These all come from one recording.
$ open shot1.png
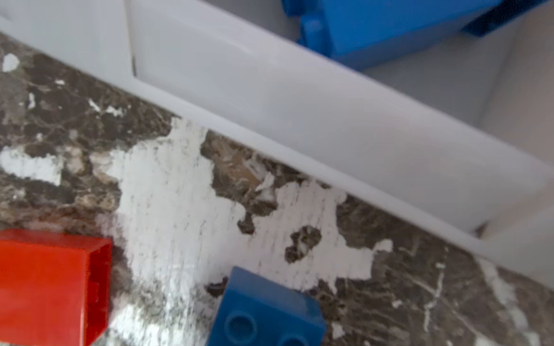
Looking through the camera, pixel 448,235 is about 8.0cm away.
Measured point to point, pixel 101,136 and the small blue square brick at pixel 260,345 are 8.4cm apart.
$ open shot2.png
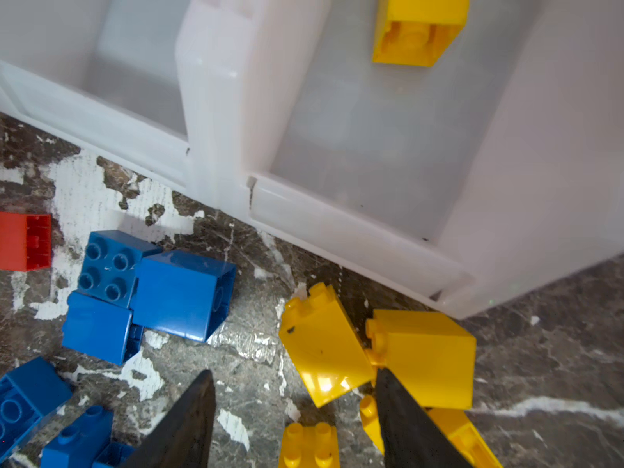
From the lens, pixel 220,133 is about 8.5cm away.
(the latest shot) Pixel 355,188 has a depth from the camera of 14.8cm.
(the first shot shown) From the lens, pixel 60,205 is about 10.9cm away.
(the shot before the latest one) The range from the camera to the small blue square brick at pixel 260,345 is 9.3cm.
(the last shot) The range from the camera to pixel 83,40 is 13.6cm.
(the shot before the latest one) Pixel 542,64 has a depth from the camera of 9.2cm.
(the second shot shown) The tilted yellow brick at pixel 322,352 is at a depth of 12.4cm.
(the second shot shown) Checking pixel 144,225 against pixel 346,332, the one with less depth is pixel 346,332.
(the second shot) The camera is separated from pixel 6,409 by 14.0cm.
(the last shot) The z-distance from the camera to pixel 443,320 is 14.0cm.
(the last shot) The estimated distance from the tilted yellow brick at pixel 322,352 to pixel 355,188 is 8.1cm.
